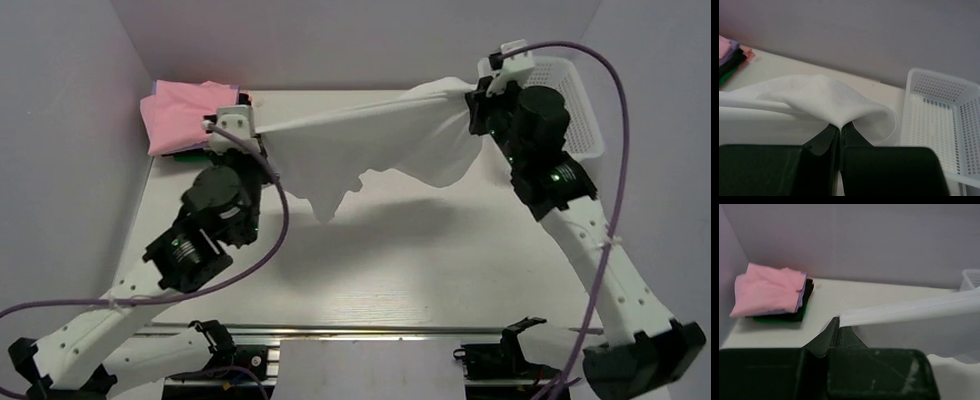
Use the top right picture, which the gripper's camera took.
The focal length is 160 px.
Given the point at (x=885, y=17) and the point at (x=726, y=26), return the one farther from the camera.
point at (x=726, y=26)

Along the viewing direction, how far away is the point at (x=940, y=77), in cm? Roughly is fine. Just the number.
56

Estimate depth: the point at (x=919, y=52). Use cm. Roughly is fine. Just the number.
52

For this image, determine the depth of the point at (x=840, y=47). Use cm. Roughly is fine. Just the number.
59

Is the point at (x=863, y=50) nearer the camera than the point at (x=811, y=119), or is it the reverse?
point at (x=811, y=119)

